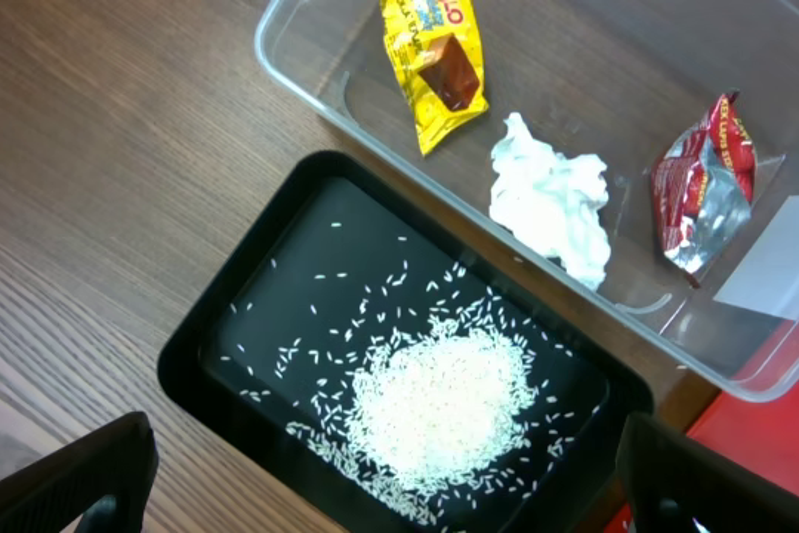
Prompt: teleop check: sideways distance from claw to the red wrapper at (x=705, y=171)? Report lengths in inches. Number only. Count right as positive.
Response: 7.2

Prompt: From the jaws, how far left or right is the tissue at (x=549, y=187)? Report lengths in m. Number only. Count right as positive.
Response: 0.097

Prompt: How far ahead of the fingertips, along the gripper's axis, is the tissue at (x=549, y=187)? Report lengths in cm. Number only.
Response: 21.8

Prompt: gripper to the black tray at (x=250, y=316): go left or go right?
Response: left

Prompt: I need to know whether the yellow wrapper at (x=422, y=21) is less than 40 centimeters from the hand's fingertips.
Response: yes

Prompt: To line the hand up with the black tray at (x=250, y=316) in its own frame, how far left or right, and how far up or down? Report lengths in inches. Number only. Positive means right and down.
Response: -3.9, 4.1

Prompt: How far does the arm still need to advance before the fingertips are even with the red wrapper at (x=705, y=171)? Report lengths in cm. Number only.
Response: 20.4

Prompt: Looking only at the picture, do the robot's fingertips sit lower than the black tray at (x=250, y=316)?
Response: yes

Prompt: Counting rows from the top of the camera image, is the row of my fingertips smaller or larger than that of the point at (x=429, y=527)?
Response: smaller

